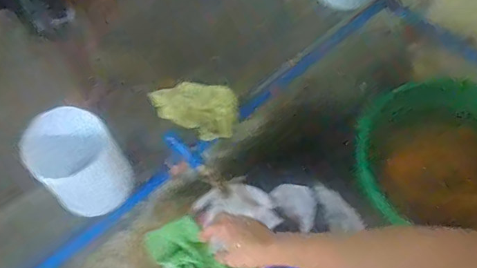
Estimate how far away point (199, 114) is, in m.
0.97
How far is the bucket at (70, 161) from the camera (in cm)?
82.6
